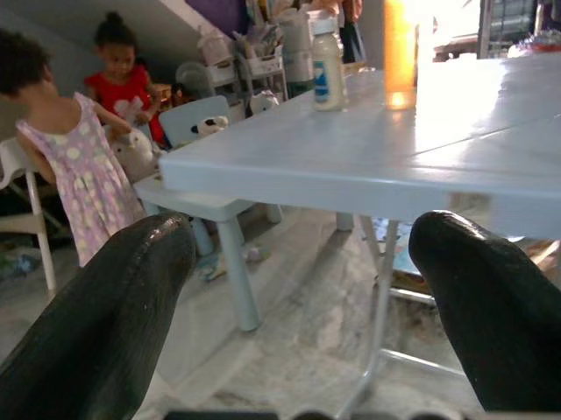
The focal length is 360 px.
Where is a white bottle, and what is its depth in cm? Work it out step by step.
Location: (330, 98)
Edge pixels: (326, 18), (331, 109)
Size in the image = √((331 − 326)² + (109 − 18)²) = 91 px
Physical size ≈ 14.0 cm
Distance from the camera = focal length × physical size / size in the image = 360 × 14.0 / 91 = 55.4 cm
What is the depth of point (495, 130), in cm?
38.8
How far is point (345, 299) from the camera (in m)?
1.26
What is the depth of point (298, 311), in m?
1.25
